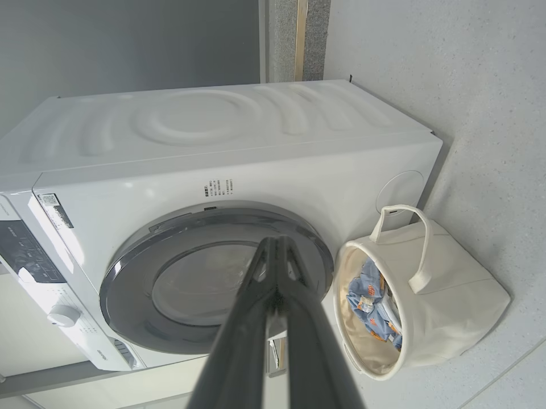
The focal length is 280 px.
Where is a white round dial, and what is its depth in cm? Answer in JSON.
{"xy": [63, 316], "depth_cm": 52.0}
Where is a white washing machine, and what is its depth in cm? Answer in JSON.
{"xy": [123, 200], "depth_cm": 39.4}
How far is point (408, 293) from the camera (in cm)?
37.2
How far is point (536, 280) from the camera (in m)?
0.35
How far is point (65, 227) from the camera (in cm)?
41.0
